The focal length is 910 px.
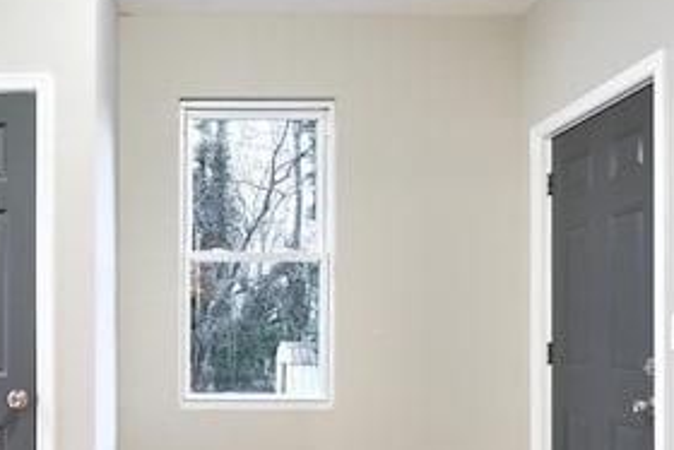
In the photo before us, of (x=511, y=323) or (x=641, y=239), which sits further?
(x=511, y=323)

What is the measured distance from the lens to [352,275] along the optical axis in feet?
14.9

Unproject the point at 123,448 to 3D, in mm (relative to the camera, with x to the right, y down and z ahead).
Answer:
(-1021, 1078, 4235)

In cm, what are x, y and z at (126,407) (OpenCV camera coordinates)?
(-101, 88, 427)

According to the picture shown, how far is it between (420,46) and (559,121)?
0.82m

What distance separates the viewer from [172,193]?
4.41 meters

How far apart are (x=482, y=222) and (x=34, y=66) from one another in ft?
7.74

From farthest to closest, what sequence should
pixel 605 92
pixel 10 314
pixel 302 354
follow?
pixel 302 354
pixel 605 92
pixel 10 314

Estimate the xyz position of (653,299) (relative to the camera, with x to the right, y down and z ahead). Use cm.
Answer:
(109, 27, 342)

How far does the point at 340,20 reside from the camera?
463 cm

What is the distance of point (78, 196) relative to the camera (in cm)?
318

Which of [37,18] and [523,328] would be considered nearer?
[37,18]

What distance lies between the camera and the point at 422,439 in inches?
177

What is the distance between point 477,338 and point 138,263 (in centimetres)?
170

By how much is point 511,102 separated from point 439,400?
1501 mm

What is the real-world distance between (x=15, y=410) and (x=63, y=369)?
0.73ft

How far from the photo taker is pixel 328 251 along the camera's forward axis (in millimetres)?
4555

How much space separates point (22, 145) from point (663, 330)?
230 cm

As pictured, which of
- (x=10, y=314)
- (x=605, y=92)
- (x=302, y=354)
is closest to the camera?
(x=10, y=314)

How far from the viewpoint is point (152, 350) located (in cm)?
432

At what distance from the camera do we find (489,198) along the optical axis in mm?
4676

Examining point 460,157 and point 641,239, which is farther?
point 460,157

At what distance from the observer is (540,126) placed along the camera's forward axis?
14.8 ft
